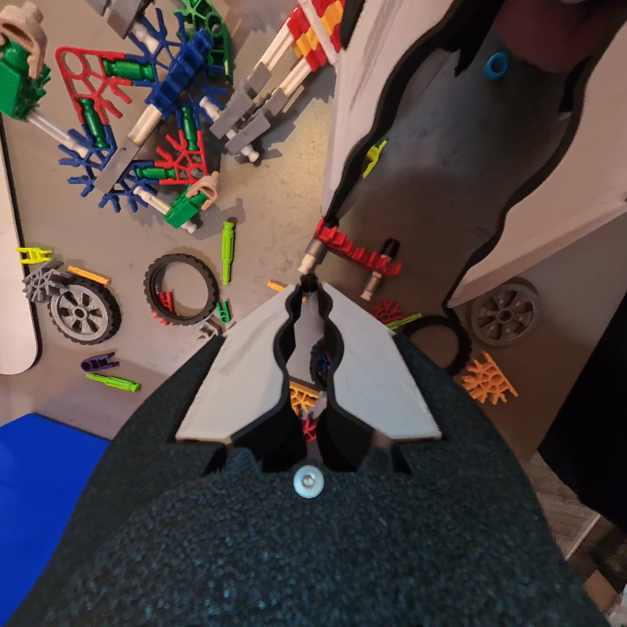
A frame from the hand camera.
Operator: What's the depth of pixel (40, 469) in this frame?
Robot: The distance from the camera to pixel (40, 469) is 17.3 cm.
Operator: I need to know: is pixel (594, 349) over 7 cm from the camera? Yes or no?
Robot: yes
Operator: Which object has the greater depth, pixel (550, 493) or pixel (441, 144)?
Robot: Measured from the camera, the farther of pixel (550, 493) and pixel (441, 144) is pixel (550, 493).
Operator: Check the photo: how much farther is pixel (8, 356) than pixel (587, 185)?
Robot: Pixel (8, 356) sits deeper in the scene than pixel (587, 185), by 11.9 cm.
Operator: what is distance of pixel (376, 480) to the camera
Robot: Seen from the camera, pixel (376, 480) lies at a depth of 5.1 cm.
